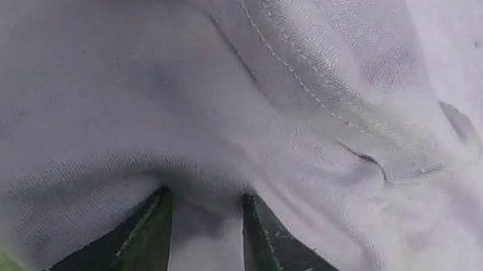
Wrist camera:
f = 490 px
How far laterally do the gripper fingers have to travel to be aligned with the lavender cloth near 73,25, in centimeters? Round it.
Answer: left 3
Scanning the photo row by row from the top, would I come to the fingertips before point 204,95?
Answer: No
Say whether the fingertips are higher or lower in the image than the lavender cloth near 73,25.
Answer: Lower
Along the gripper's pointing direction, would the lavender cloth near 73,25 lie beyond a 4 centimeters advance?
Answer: No
